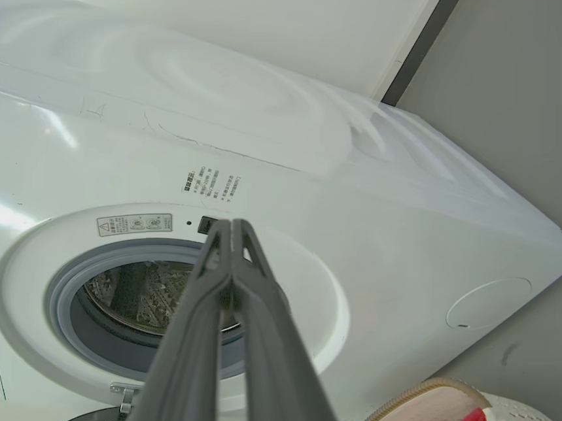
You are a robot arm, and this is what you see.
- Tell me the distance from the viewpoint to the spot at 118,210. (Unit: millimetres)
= 320
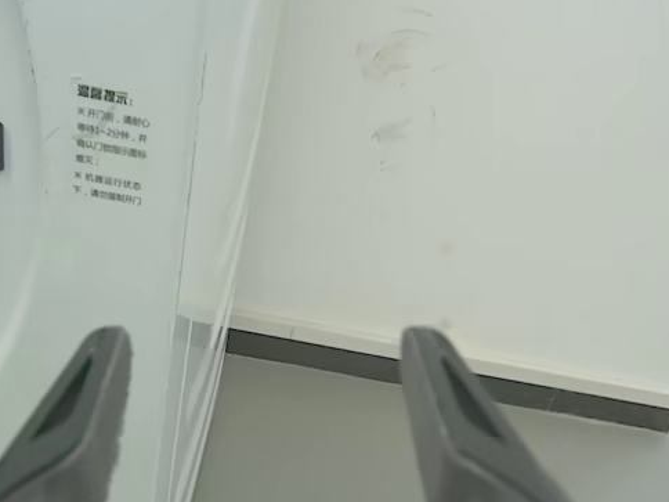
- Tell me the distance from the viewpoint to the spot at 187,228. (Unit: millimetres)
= 305
